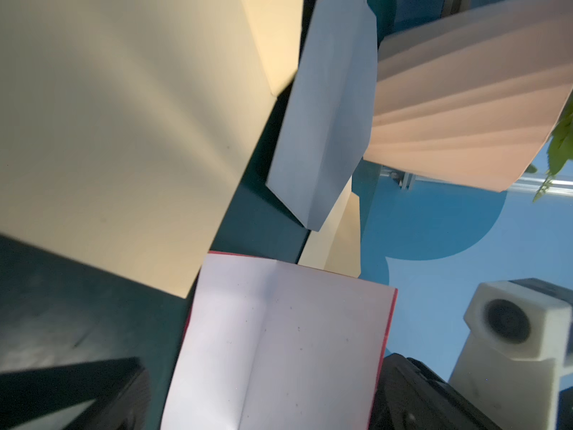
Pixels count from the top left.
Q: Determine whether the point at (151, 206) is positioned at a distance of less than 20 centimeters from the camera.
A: yes
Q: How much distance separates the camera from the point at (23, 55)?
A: Close to 4.5 centimeters.
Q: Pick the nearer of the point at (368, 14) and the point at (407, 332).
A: The point at (368, 14) is closer.
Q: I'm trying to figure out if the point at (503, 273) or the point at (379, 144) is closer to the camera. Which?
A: The point at (379, 144) is closest.
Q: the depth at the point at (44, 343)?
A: It's roughly 5.5 centimeters from the lens.
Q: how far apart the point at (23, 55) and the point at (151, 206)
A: 4.2 centimeters
